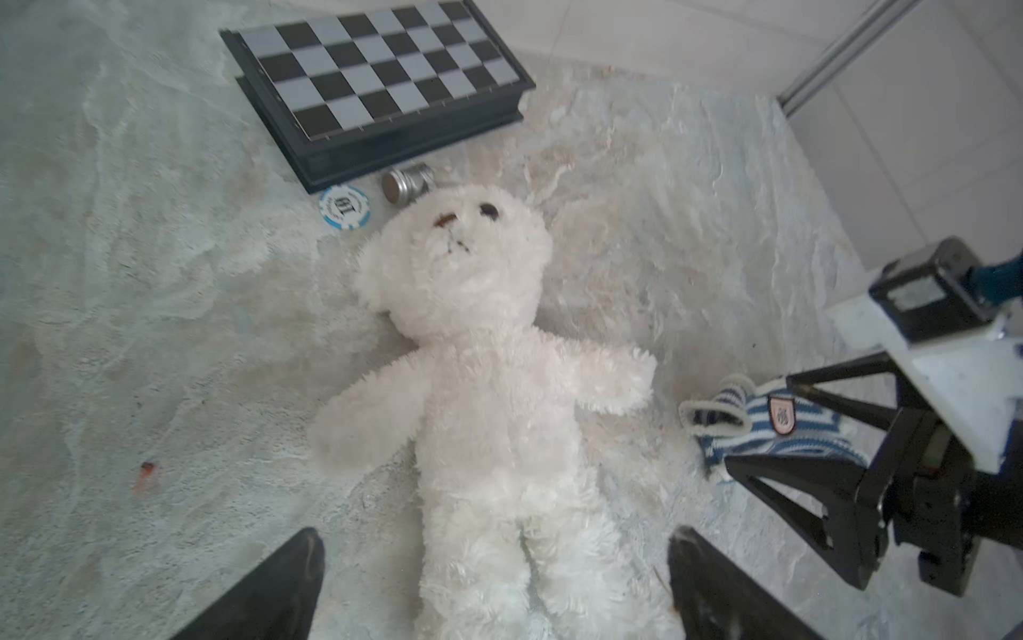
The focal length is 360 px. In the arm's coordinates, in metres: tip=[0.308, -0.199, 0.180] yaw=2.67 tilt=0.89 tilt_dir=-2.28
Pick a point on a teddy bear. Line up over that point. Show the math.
Teddy bear: pixel (485, 392)
Where the gripper would land: (428, 522)
Offset right in the picture ≈ 0.026 m
Offset up in the picture ≈ 0.065 m
Picture right, in the arm's axes = (cos(yaw), sin(yaw)) = (cos(2.67), sin(2.67)) = (-0.891, 0.454)
Picture up, in the arm's axes = (-sin(yaw), cos(yaw)) = (-0.454, -0.891)
Move = offset right · picture right + offset up · picture up = 0.026 · (-0.891, 0.454) + 0.065 · (-0.454, -0.891) = (-0.053, -0.046) m
New position = tip + move = (0.308, -0.199) + (-0.053, -0.046) = (0.255, -0.245) m
Distance to move = √((-0.053)² + (-0.046)²) = 0.070 m
Lined up already (within 0.02 m)? 0.070 ≥ 0.02, so no
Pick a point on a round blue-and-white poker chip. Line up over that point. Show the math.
Round blue-and-white poker chip: pixel (342, 201)
Where the gripper would land: (428, 522)
Offset right in the picture ≈ -0.082 m
Offset up in the picture ≈ 0.232 m
Picture right, in the arm's axes = (cos(yaw), sin(yaw)) = (cos(2.67), sin(2.67)) = (-0.891, 0.454)
Picture up, in the arm's axes = (-sin(yaw), cos(yaw)) = (-0.454, -0.891)
Move = offset right · picture right + offset up · picture up = -0.082 · (-0.891, 0.454) + 0.232 · (-0.454, -0.891) = (-0.032, -0.244) m
New position = tip + move = (0.308, -0.199) + (-0.032, -0.244) = (0.276, -0.443) m
Distance to move = √((-0.032)² + (-0.244)²) = 0.246 m
Lined up already (within 0.02 m)? 0.246 ≥ 0.02, so no
